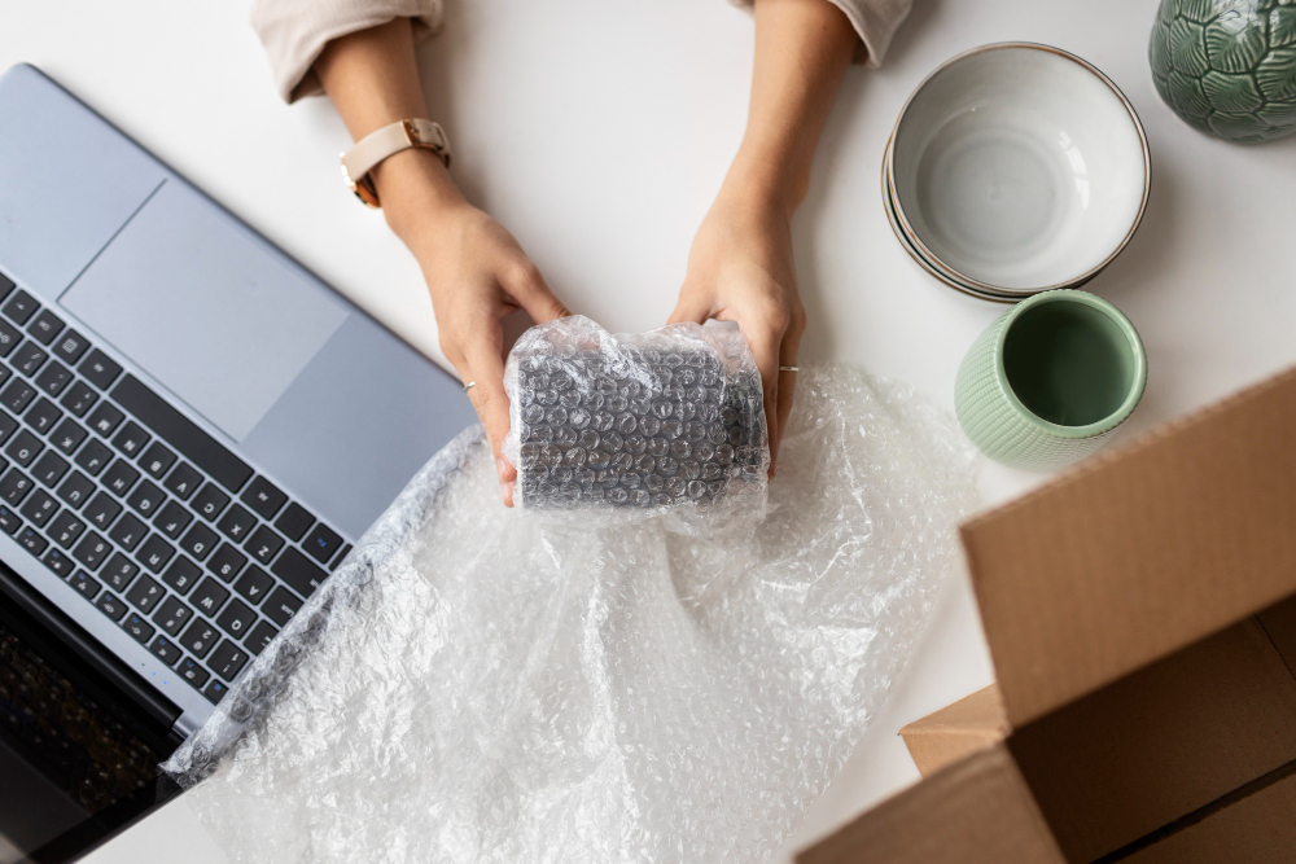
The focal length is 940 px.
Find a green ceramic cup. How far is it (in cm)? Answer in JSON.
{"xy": [1050, 380], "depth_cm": 47.2}
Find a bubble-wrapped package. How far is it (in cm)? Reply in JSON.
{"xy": [636, 424], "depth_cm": 38.5}
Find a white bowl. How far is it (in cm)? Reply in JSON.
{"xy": [1018, 167], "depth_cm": 49.3}
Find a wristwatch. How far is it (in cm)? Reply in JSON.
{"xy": [386, 149], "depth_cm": 48.5}
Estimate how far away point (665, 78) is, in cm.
51.4
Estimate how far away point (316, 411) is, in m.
0.48
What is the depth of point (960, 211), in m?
0.49
